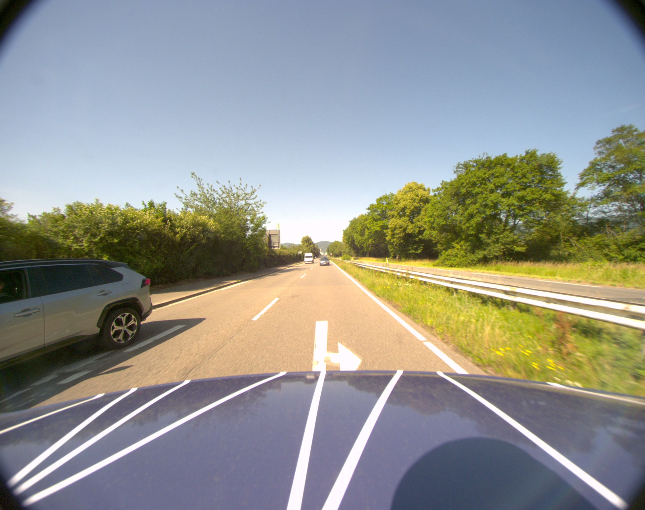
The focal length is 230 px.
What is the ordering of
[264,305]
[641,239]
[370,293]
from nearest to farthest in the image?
1. [264,305]
2. [370,293]
3. [641,239]

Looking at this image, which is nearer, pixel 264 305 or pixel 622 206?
pixel 264 305

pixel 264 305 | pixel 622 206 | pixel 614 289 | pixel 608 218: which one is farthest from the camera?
pixel 608 218

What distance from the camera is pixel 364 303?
380 inches

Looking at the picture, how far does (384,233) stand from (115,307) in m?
50.4

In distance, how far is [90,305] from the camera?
3713 millimetres

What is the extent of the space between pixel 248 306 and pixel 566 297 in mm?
15725

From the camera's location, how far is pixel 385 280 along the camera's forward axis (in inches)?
513

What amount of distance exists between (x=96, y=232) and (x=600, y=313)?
62.2 feet

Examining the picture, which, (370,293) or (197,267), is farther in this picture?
(197,267)

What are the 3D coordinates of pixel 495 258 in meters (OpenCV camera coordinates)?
(17.56, 0.10, 23.13)

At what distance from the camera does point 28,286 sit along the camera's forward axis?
3.13m

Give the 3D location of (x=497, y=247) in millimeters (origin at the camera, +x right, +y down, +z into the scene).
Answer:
(17366, -990, 22621)

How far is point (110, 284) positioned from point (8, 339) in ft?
6.09

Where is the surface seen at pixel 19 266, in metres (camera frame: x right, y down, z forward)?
(-9.34, 0.29, 6.96)

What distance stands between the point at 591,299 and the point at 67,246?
75.8 ft

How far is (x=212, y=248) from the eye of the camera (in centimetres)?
1623

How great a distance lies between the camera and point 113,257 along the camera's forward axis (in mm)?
9482

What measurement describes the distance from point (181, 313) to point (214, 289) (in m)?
5.06

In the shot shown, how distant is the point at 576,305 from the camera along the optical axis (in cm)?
950

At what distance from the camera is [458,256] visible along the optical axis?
27.7 m

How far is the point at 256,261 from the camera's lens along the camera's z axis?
2533cm
